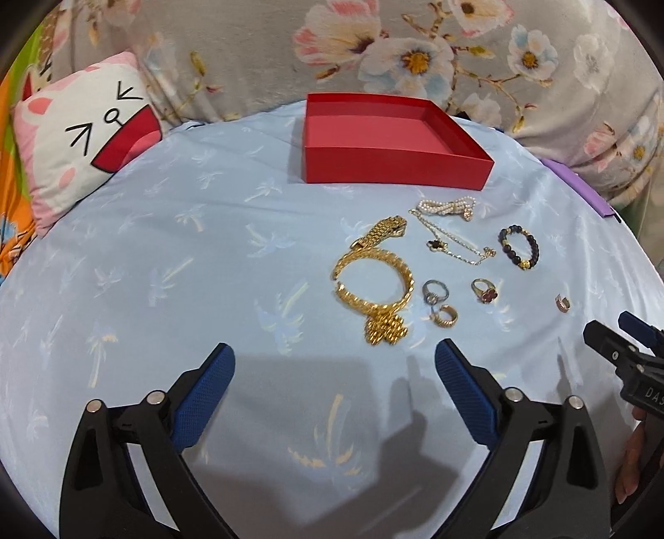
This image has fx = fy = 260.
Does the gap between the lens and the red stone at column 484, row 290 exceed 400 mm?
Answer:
no
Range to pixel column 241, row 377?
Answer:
130 mm
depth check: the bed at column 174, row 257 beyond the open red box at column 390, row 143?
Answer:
no
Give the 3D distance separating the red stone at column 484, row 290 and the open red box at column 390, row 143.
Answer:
282 mm
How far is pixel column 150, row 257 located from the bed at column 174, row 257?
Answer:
30 mm
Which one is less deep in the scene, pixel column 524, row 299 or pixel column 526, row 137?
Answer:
pixel column 524, row 299
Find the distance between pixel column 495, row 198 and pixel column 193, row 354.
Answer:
378 mm
